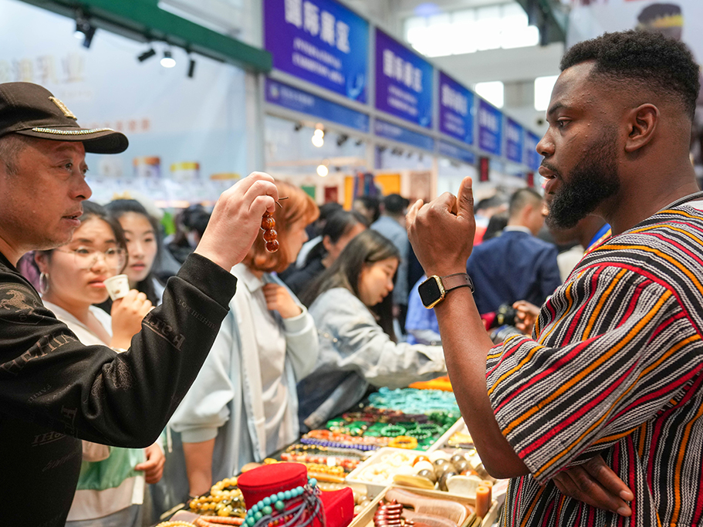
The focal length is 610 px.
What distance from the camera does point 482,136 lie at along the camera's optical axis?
42.3 feet

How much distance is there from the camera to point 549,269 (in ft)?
14.3

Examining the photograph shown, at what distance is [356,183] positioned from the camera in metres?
7.93

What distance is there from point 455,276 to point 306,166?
6.82m

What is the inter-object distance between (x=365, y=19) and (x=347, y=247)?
211 inches

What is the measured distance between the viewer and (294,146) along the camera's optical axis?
7482 mm

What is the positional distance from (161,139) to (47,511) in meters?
5.64

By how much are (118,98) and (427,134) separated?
5.10 metres

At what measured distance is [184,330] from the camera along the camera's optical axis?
104 cm

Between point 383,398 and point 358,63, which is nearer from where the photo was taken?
point 383,398

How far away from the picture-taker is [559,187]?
3.79 ft

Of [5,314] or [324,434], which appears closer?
[5,314]

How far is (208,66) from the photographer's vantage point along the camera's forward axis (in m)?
6.06

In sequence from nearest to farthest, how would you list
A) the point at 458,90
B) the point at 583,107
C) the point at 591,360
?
the point at 591,360
the point at 583,107
the point at 458,90

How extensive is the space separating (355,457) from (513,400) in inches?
61.2

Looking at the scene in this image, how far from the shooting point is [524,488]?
115cm

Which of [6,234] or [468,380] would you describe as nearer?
[468,380]

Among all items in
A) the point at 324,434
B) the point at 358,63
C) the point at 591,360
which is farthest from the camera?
the point at 358,63

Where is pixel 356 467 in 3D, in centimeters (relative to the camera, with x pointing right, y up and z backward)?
(2, -74, -223)

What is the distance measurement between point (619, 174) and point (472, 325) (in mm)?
384

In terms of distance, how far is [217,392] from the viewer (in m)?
2.36

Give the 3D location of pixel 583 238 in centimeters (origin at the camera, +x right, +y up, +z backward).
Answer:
(129, 14, -340)

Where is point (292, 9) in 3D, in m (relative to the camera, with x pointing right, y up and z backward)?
(-0.59, 2.54, -6.09)
